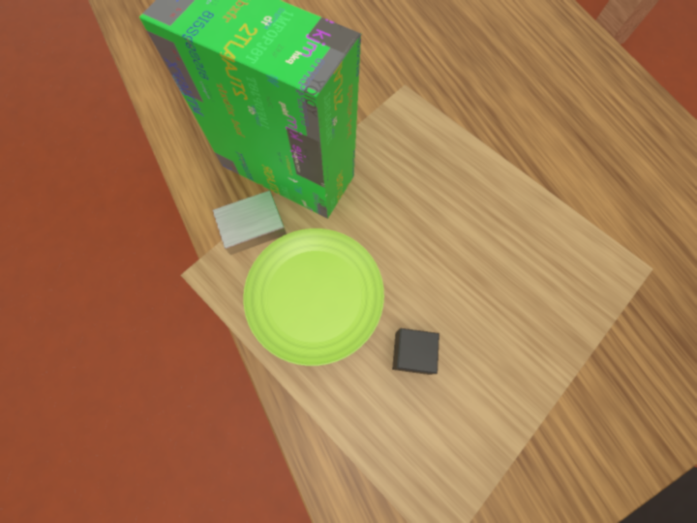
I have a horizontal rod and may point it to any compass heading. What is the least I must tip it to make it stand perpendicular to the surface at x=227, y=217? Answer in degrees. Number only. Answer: 90
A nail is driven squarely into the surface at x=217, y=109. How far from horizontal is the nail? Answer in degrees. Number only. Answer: 0
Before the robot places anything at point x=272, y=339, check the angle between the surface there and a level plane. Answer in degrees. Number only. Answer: 20
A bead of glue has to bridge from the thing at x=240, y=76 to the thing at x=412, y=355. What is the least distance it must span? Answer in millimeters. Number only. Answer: 156
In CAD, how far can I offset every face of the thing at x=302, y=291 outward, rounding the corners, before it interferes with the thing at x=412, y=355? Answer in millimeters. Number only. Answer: 21
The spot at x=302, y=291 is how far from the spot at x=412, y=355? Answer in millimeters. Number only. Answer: 140
